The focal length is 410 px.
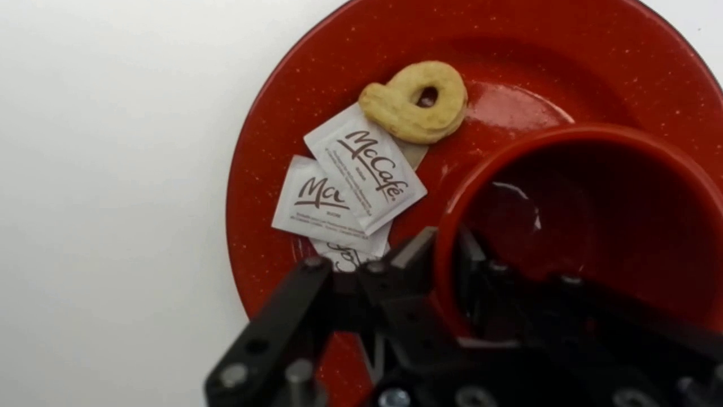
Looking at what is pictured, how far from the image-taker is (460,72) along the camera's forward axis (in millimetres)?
221

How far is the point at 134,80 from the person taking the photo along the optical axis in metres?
0.242

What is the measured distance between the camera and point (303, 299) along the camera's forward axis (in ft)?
0.361

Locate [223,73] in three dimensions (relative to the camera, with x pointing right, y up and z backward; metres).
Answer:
(-0.080, 0.075, -0.236)

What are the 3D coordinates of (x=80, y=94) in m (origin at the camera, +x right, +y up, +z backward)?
(-0.168, 0.066, -0.246)

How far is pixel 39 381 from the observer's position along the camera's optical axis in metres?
0.273

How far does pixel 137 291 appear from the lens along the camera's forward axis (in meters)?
0.258

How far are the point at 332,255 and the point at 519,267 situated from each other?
103mm

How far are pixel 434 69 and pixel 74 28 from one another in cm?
20.8

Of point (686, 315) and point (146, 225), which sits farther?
point (146, 225)

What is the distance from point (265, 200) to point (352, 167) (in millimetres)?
52

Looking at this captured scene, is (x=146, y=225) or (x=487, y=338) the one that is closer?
(x=487, y=338)

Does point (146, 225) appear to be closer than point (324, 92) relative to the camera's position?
No

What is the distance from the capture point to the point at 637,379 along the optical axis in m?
0.077

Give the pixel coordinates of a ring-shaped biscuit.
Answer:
(412, 115)

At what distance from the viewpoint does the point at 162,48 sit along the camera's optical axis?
0.779 feet

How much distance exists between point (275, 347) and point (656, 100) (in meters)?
0.216

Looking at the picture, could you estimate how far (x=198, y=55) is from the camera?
0.236m
